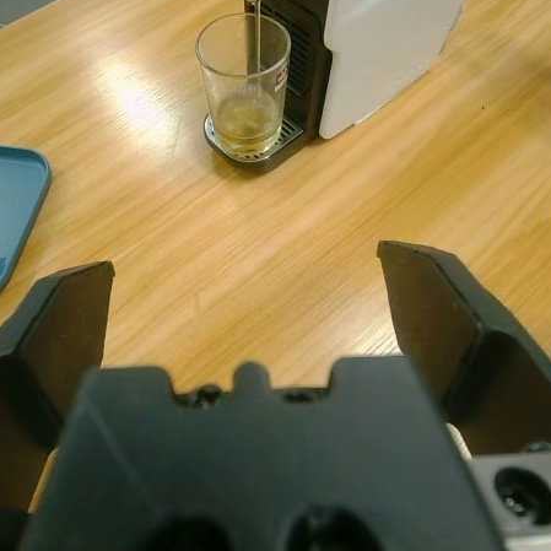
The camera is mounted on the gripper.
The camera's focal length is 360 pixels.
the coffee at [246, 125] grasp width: 5.7cm
